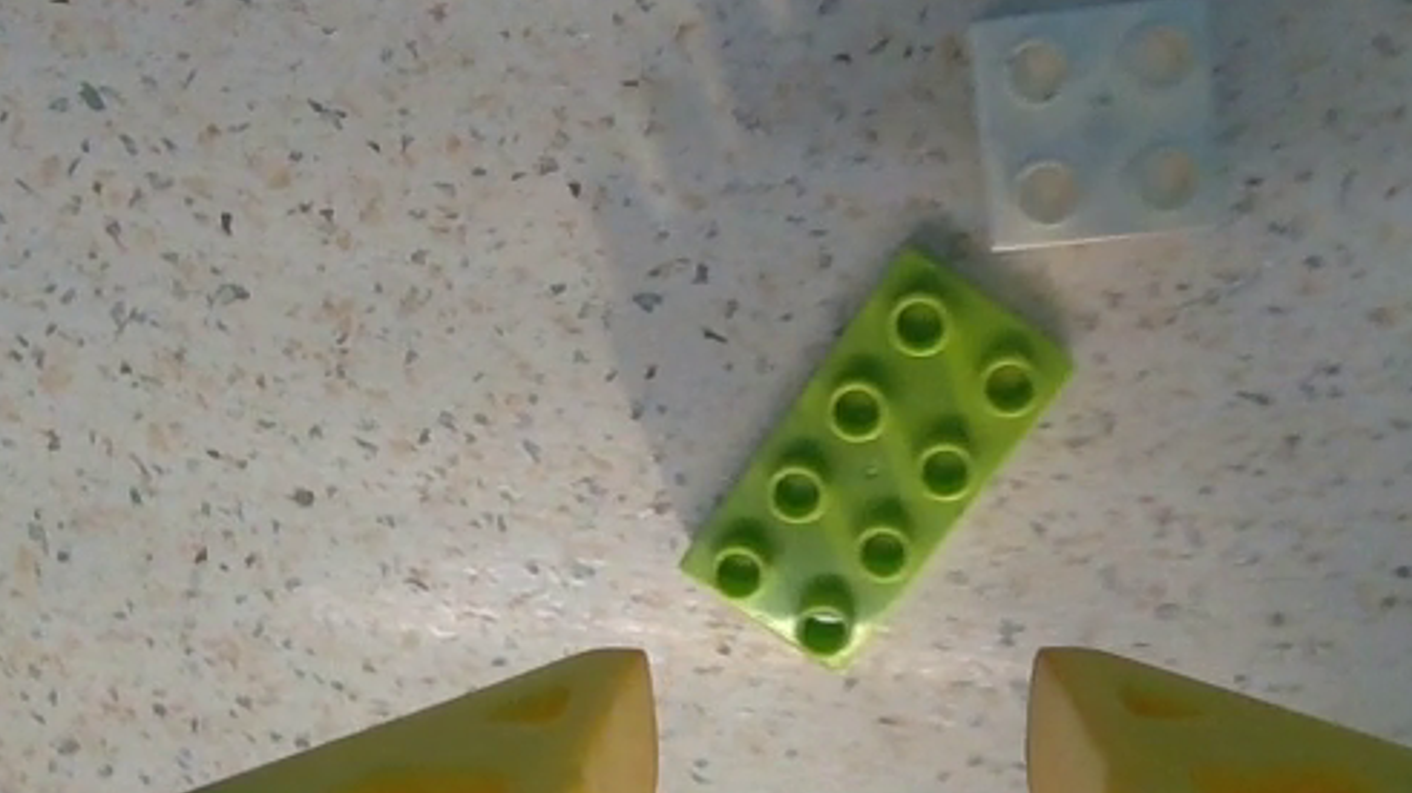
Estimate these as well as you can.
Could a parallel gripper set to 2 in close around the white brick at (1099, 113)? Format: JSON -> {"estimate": true}
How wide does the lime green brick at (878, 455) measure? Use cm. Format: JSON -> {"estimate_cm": 3.1}
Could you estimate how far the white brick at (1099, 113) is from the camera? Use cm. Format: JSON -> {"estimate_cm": 15.1}
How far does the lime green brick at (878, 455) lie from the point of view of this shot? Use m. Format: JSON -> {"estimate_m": 0.172}
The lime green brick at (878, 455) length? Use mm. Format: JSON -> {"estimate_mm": 63}
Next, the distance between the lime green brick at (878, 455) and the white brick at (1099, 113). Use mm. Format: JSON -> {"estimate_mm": 60}
